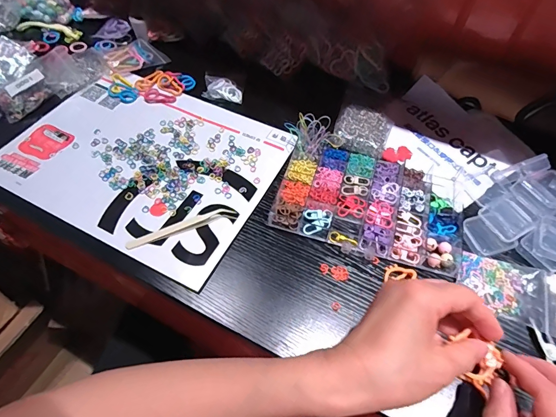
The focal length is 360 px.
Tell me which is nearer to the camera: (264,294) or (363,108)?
(264,294)

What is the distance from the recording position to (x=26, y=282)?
1.126m

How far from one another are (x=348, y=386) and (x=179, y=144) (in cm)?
35.4

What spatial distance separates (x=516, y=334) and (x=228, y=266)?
0.294 m

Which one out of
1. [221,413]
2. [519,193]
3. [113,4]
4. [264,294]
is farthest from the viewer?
[113,4]

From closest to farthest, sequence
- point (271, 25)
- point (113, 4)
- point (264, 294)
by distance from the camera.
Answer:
point (264, 294)
point (271, 25)
point (113, 4)

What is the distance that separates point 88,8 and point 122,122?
26.8cm

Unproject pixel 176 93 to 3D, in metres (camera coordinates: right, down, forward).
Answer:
(-0.146, -0.167, 0.515)

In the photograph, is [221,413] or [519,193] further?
[519,193]

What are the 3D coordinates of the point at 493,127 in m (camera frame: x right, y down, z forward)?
(0.300, -0.112, 0.499)

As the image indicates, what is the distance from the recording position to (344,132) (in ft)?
1.541

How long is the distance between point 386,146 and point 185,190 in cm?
26.4

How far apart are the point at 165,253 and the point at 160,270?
0.019 m

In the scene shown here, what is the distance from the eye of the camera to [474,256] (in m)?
0.380

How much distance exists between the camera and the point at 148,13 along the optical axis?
576mm

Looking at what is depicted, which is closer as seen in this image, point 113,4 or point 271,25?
point 271,25

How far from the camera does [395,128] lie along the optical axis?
1.603 ft

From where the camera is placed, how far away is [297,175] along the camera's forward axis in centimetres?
43.8

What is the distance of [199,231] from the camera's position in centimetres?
39.8

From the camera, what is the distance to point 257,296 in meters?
0.364

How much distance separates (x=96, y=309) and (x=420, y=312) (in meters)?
0.794

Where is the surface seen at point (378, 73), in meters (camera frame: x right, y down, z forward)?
(0.148, -0.199, 0.526)

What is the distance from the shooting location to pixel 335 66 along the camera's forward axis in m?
0.534
